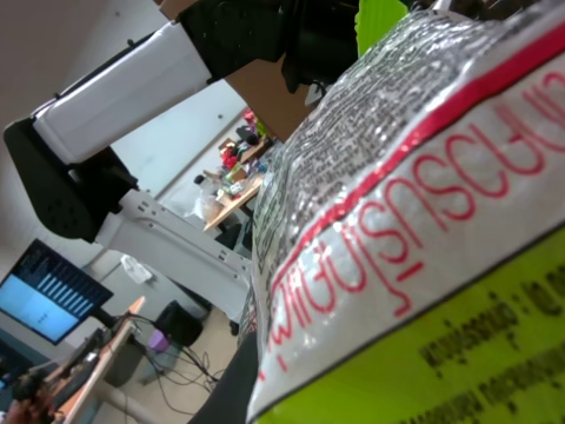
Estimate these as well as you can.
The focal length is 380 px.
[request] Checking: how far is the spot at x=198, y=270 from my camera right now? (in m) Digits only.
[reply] 0.427
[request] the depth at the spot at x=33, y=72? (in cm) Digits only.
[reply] 227.2
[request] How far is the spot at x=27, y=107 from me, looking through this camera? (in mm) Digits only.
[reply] 2320
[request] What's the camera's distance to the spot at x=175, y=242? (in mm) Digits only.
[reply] 419
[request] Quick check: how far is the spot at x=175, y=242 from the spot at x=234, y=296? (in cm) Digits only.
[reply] 9.0
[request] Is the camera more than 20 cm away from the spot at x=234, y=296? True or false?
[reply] true
